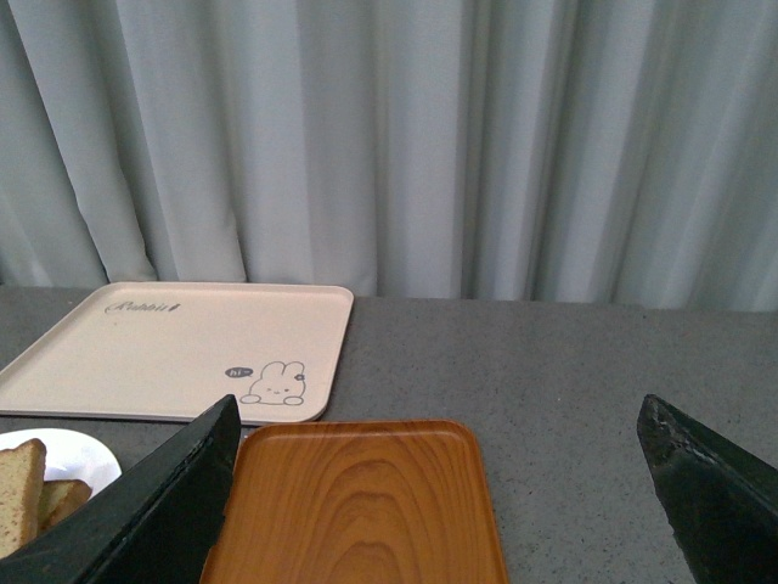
Work out how far left or right the plate at (x=77, y=455) is from the claw.

left: 28.2 centimetres

What's the camera depth reading for the plate at (x=77, y=455)?

~41.9 centimetres

My camera shows the plate at (x=77, y=455); should I move up or down in this frame to point straight at it?

down

